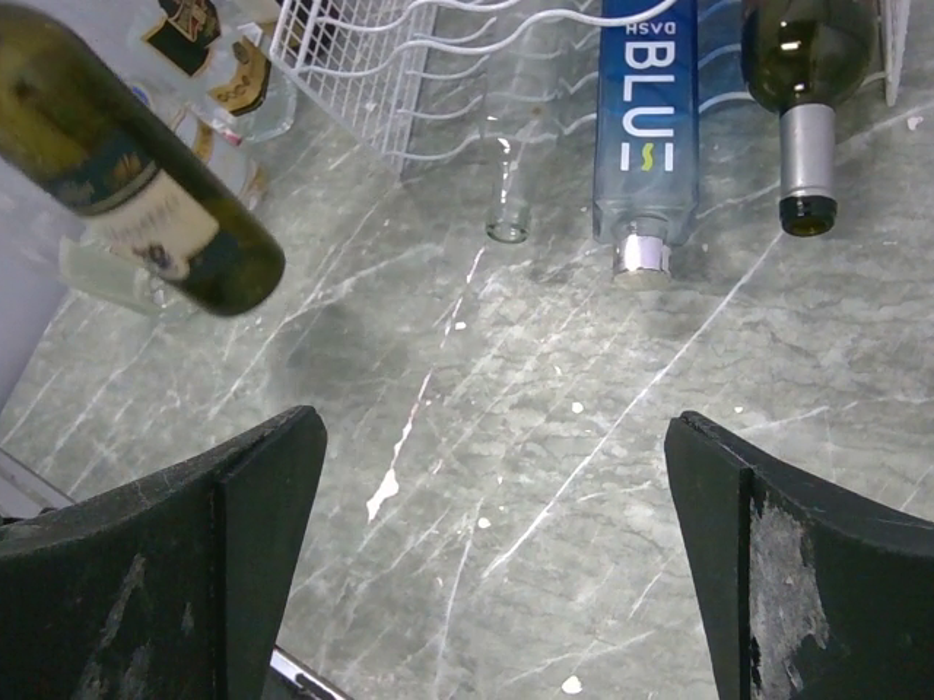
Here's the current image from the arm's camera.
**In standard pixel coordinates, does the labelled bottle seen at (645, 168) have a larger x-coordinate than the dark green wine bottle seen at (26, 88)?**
yes

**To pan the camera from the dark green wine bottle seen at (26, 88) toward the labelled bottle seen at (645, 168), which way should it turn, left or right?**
right

